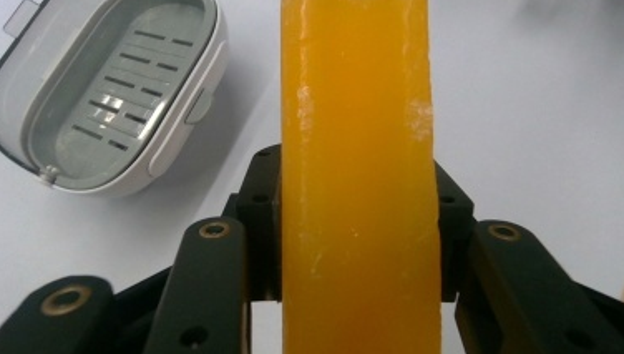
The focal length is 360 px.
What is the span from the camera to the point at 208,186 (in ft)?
0.72

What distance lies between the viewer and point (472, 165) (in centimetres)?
21.9

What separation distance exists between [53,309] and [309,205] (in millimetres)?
44

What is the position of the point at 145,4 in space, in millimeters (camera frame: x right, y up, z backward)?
(-98, 101, -213)

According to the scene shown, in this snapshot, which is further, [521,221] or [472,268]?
[521,221]

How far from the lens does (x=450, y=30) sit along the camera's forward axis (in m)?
0.24

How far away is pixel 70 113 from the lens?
204mm

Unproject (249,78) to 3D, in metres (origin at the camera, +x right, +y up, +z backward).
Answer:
(-0.040, 0.064, -0.236)

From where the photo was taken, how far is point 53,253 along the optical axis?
0.691 feet

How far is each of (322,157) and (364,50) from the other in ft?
0.07

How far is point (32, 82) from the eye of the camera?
18.7 cm

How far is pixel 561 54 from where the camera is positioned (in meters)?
0.24

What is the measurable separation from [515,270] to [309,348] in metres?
0.04

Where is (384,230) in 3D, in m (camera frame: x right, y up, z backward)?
(0.013, -0.010, -0.066)

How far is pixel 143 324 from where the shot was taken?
0.215ft

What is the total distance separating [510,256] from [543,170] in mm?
185

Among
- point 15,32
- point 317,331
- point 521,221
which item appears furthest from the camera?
point 521,221

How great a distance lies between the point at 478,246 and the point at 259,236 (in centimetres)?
4.5

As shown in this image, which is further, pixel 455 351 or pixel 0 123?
pixel 455 351

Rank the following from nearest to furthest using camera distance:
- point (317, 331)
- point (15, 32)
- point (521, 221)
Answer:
point (317, 331), point (15, 32), point (521, 221)

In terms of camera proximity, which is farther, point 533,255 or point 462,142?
point 462,142

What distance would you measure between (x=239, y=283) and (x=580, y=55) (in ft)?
0.91

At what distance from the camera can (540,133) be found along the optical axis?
223 mm
